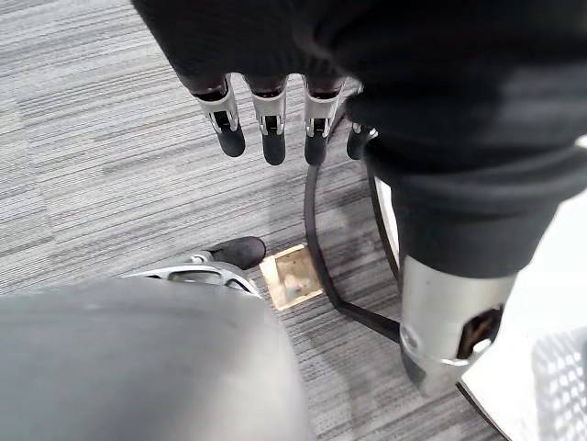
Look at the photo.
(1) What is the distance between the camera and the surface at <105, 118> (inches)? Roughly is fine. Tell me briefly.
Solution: The depth of the surface at <105, 118> is 23 in.
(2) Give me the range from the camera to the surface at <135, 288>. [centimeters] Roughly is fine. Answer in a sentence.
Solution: The estimated depth of the surface at <135, 288> from the camera is 16 cm.
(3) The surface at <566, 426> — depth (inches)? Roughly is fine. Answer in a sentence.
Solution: The estimated depth of the surface at <566, 426> from the camera is 10 in.
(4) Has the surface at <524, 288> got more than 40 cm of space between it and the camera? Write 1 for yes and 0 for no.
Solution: 0
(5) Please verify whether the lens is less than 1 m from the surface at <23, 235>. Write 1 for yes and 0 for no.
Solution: 1
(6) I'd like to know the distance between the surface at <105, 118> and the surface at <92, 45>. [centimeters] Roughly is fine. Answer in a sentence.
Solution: In the real scene, the surface at <105, 118> and the surface at <92, 45> are separated by 17 cm, point to point.
